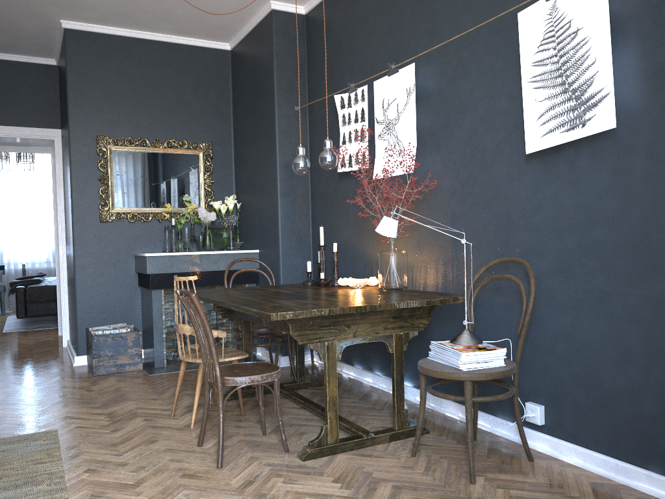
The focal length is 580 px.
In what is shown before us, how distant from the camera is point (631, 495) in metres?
2.24

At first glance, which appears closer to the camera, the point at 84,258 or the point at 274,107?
the point at 274,107

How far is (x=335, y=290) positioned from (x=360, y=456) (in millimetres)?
1075

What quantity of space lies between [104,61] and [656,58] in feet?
14.9

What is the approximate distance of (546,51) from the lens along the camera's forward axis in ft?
8.32

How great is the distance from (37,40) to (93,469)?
14.5ft

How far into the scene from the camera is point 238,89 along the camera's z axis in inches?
218

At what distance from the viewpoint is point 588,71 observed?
235 centimetres

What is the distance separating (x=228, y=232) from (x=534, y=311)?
321cm

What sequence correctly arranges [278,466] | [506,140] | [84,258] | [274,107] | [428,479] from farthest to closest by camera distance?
[84,258] → [274,107] → [506,140] → [278,466] → [428,479]

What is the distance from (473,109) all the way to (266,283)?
260cm

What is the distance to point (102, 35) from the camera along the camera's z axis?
5155mm

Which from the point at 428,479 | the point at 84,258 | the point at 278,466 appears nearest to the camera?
the point at 428,479

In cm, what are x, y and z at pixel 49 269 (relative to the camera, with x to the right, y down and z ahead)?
(-493, 20, 1004)

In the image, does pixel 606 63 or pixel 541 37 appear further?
pixel 541 37

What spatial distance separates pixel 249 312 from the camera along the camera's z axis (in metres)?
2.66

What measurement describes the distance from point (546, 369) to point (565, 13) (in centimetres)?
159

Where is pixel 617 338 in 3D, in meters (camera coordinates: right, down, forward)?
(1.18, 0.33, 2.38)

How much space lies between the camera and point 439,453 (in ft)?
8.97

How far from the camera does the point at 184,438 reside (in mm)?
3050

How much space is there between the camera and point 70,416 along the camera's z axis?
3.53 m

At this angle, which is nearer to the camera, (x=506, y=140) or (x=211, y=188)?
(x=506, y=140)

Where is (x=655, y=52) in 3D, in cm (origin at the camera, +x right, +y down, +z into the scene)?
(123, -79, 220)
